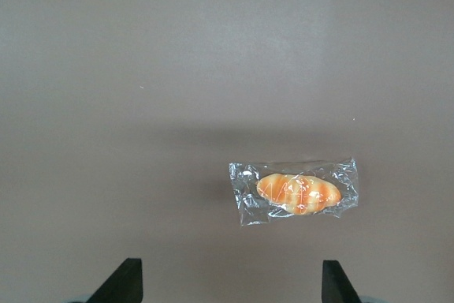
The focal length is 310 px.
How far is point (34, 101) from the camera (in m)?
0.479
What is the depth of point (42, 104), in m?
0.480
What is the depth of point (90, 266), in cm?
54.6
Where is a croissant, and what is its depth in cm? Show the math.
Pixel: (303, 194)
Opposite edges: (258, 191), (340, 197)
Apparent span = √((340 − 258)² + (197 − 191)²) = 82 px
Real span ≈ 13.0 cm
Depth = focal length × real span ÷ apparent span = 310 × 13.0 ÷ 82 = 49.1 cm
